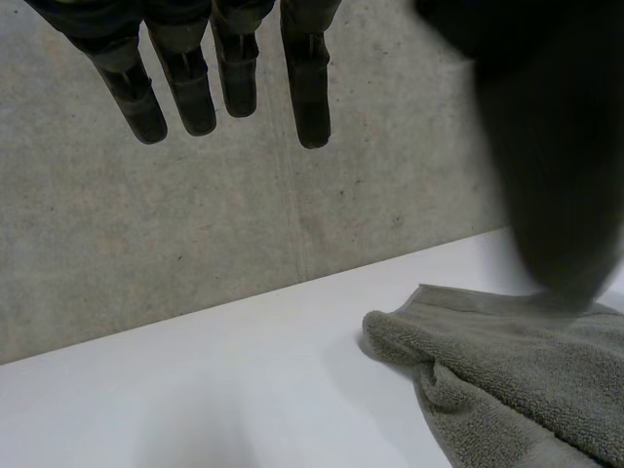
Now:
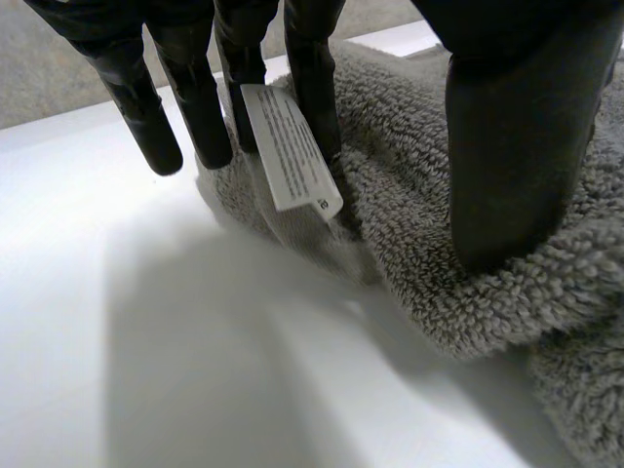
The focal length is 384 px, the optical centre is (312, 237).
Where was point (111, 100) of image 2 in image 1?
[170, 319]
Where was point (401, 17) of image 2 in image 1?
[430, 240]
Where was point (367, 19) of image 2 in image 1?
[398, 244]
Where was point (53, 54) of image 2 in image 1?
[132, 285]
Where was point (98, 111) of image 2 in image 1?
[157, 336]
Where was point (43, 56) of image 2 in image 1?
[124, 287]
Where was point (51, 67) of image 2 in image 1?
[128, 295]
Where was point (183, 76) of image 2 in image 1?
moved
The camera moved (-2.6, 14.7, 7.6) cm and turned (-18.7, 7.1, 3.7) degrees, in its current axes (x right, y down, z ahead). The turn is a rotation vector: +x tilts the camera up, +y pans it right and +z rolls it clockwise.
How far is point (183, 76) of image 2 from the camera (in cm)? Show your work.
In image 1: it moved, so can't triangulate
Depth by eye ≈ 13.3 cm
